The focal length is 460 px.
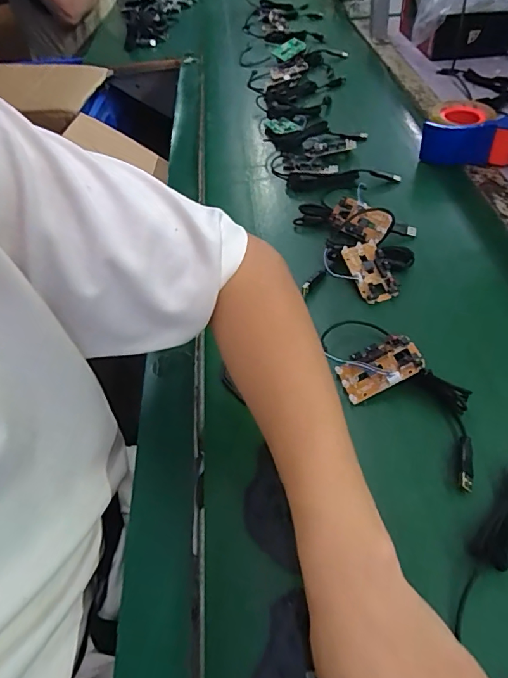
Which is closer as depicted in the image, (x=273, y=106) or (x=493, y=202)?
(x=493, y=202)

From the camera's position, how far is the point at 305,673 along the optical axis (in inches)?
11.83

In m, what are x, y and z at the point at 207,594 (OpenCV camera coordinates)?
(-0.031, 0.188, 0.352)

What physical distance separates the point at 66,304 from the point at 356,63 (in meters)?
1.040

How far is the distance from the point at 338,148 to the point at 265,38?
26.92 inches

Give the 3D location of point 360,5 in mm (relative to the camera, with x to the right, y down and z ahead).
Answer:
(326, -993, 1304)

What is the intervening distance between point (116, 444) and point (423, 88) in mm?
915

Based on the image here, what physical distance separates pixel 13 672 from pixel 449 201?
2.226 feet

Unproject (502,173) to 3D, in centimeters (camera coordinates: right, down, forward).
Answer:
(39.1, -25.9, 66.7)

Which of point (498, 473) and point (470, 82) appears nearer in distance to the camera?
point (498, 473)

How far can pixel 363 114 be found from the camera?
837 mm

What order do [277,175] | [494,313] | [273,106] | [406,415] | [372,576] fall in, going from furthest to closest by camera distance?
1. [273,106]
2. [277,175]
3. [494,313]
4. [406,415]
5. [372,576]

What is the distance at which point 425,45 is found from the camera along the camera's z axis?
39.35 inches

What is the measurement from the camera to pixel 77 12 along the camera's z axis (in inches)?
59.01

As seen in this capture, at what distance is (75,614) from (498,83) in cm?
109.0

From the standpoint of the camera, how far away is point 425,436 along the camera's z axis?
39.6 cm

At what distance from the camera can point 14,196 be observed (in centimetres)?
24.6

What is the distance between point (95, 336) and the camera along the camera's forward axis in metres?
0.329

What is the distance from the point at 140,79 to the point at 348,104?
627 millimetres

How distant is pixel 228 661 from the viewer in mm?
320

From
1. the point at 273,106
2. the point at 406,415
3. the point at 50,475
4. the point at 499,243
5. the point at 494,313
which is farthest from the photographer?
the point at 273,106

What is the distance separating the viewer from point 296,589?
1.096 feet
